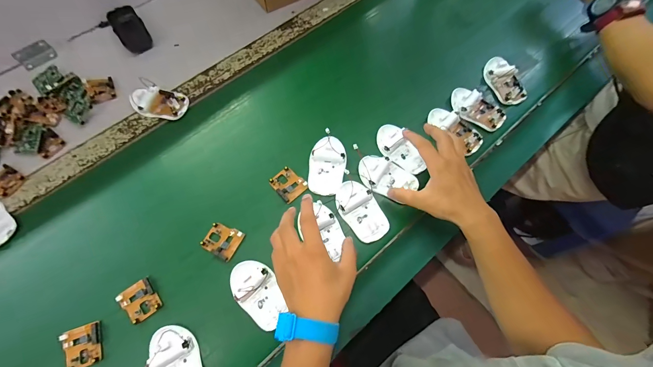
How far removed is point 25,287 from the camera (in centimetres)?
39.1

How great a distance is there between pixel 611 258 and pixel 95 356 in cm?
150.6

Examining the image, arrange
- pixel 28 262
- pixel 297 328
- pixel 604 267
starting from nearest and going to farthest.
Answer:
pixel 297 328 < pixel 28 262 < pixel 604 267

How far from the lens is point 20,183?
0.455 meters

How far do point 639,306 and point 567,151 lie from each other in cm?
89.5

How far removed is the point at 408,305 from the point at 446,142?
37.8 centimetres

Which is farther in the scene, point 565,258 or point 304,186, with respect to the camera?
point 565,258

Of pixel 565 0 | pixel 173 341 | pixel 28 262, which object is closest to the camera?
pixel 173 341

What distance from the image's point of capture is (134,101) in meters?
0.493

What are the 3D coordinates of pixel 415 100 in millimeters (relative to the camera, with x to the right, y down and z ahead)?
(190, -177, 615)

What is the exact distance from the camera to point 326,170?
0.466m

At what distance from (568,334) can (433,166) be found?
0.247 m

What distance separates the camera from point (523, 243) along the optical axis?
40.24 inches

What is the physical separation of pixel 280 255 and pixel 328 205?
0.415 ft

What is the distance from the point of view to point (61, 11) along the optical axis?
0.562 metres

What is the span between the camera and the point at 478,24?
0.601 meters

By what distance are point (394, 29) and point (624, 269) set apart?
1.192 metres

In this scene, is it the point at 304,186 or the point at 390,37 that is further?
the point at 390,37

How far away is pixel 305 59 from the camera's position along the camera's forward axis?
698 mm

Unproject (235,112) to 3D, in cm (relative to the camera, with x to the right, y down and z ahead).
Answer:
(-16.2, -12.6, 51.1)

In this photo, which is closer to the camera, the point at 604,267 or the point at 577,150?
the point at 577,150

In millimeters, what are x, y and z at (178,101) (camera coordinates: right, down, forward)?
(-257, -143, 500)

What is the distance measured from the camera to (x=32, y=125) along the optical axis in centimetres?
48.3
